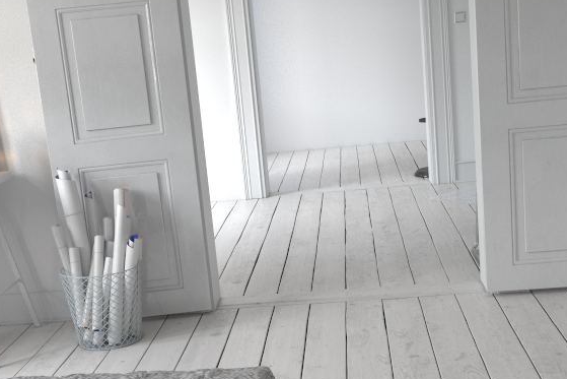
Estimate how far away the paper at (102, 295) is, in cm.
407.4
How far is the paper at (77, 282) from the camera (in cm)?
407.7
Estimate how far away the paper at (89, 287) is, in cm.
408.5
